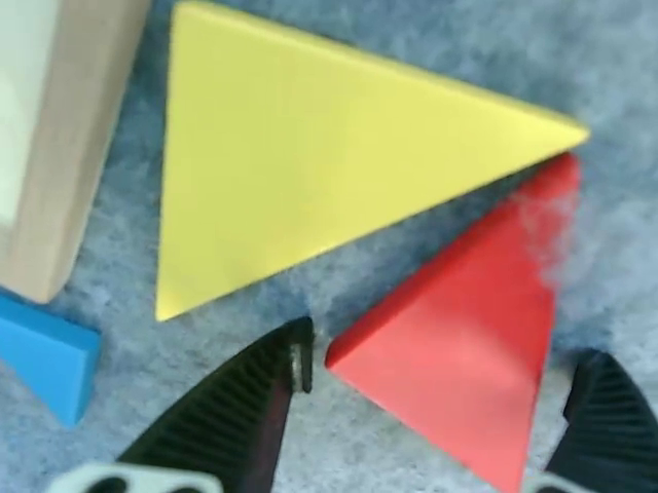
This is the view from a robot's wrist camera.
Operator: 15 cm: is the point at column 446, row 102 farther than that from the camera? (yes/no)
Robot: No
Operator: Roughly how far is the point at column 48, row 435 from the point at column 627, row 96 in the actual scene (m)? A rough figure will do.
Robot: My estimate is 0.18 m.
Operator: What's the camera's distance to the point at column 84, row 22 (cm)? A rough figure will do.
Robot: 8 cm or so.
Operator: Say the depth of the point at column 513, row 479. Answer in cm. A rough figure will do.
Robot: I'd say 12 cm.
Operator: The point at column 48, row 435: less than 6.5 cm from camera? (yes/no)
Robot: No
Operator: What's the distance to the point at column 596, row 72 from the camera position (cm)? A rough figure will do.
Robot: Roughly 8 cm from the viewpoint.
